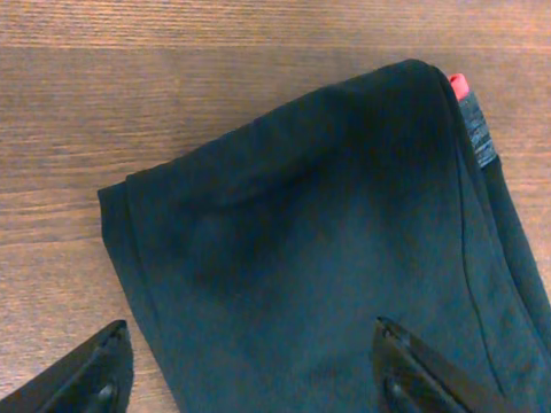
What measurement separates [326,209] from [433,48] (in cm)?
14.1

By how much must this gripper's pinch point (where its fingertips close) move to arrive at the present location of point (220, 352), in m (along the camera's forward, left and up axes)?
(0.075, 0.019, -0.034)

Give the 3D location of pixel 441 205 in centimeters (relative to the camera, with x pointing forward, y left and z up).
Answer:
(20.2, -8.8, 0.0)

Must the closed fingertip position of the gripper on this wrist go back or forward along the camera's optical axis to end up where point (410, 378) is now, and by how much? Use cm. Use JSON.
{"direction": "back", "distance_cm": 2.1}

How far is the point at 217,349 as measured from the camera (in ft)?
0.558

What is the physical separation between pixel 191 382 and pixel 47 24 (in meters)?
0.195

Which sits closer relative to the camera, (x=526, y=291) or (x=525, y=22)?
(x=526, y=291)

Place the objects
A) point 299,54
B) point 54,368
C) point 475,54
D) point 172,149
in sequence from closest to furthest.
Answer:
1. point 54,368
2. point 172,149
3. point 299,54
4. point 475,54

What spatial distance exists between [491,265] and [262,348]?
134 mm

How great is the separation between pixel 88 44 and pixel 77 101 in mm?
33

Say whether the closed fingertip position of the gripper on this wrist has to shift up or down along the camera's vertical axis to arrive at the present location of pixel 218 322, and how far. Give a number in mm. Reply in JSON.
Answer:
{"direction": "down", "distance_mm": 20}

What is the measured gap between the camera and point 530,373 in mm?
214

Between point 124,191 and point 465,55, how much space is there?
0.757 feet

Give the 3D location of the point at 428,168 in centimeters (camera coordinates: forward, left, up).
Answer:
(20.3, -8.1, 2.0)

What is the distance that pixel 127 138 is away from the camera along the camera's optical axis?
0.625ft

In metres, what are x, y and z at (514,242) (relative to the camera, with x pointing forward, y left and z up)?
(0.229, -0.143, -0.022)

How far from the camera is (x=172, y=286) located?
0.167m

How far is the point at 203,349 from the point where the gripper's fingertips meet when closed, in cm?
8.4

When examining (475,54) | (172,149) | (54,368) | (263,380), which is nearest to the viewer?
(54,368)

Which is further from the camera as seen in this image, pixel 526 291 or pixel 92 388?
pixel 526 291

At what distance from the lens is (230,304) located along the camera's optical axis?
0.173m

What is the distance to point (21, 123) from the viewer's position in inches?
7.02

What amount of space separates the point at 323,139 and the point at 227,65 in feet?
0.233

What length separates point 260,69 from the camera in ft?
0.702

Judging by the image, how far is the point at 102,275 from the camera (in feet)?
0.586

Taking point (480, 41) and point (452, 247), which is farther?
point (480, 41)

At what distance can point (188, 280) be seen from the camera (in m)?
0.169
